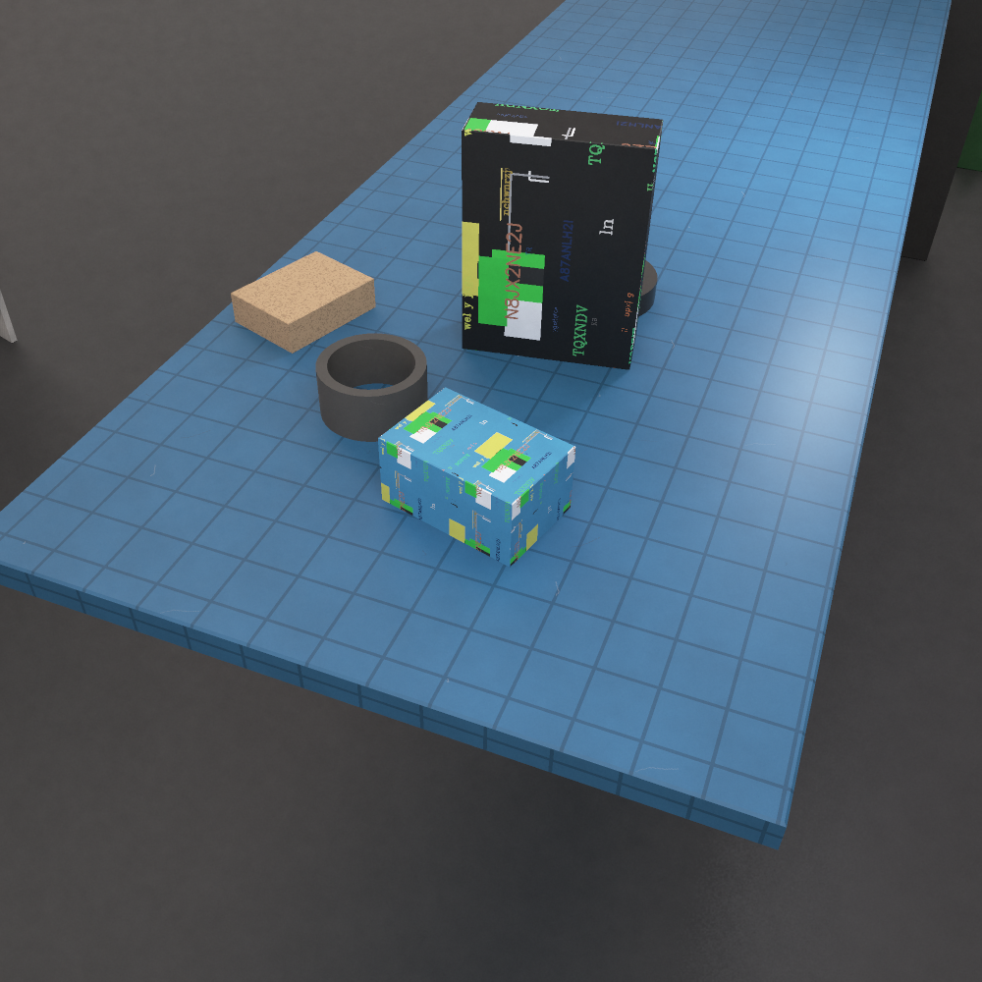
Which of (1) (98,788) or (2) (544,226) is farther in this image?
(1) (98,788)

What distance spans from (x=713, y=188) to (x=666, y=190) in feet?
0.196

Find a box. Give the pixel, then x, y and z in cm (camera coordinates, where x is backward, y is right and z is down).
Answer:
(555, 231), at (-91.1, 5.6, -22.5)

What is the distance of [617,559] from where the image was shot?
801mm

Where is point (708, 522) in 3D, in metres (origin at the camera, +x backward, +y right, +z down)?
(-0.833, 0.172, 0.025)

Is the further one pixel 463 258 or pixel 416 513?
pixel 463 258

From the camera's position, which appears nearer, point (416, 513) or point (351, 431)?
point (416, 513)

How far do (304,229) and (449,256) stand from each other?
69.62 inches

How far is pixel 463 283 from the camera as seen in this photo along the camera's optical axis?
0.964 m

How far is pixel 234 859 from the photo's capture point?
1.441 metres

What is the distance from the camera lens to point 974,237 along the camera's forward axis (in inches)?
111.24

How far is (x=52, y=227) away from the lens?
2784 millimetres

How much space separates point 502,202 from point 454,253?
9.92 inches

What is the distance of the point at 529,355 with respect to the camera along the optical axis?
1001 mm

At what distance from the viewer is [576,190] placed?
0.883 m

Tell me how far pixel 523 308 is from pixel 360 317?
180mm

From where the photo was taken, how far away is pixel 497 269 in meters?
0.947

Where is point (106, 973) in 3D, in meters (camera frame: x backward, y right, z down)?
(-1.323, -0.483, 0.607)
